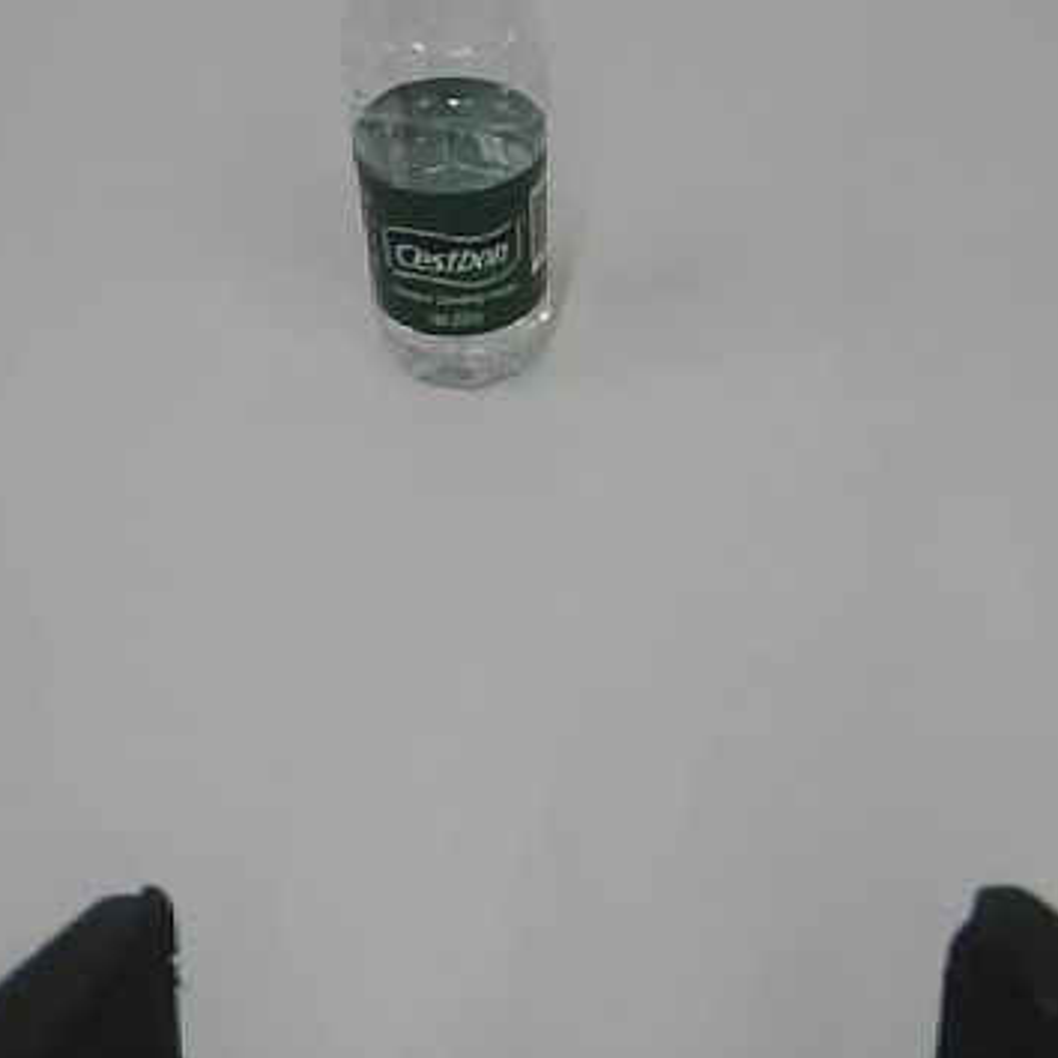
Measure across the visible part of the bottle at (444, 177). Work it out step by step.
Physical span ≈ 5.7 cm
Endpoints: (358, 182), (549, 171)
Apparent span = √((549 - 358)² + (182 - 171)²) = 191 px
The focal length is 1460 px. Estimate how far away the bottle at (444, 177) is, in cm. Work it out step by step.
Depth = focal length · physical span / apparent span = 1460 · 5.7 / 191 = 43.6 cm
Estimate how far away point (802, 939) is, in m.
0.360
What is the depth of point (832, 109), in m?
0.577
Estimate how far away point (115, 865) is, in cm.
37.6
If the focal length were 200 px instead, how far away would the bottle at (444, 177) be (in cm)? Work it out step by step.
Depth = focal length · physical span / apparent span = 200 · 5.7 / 191 = 6.0 cm
